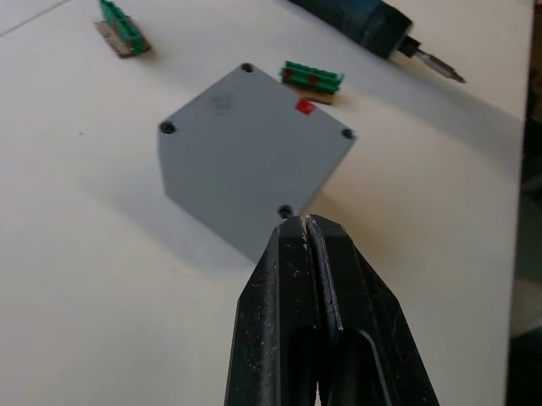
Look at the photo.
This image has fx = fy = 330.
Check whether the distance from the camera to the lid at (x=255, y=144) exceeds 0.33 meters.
No
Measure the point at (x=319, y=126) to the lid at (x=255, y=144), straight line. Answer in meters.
0.038 meters
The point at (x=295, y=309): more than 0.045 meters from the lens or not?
Yes
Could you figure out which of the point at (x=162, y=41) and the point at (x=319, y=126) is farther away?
The point at (x=162, y=41)
